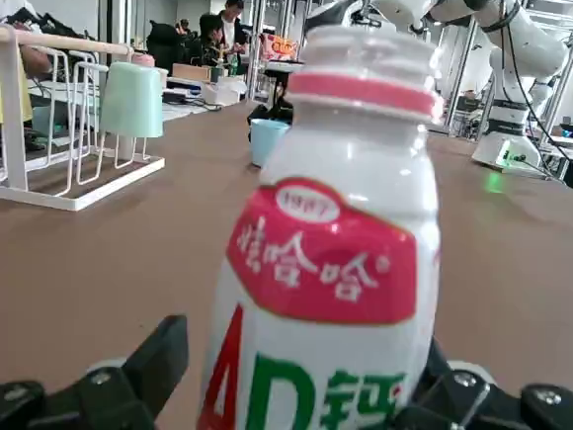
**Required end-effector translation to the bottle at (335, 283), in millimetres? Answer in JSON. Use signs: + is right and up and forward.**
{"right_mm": 13, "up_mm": 44, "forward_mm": -75}

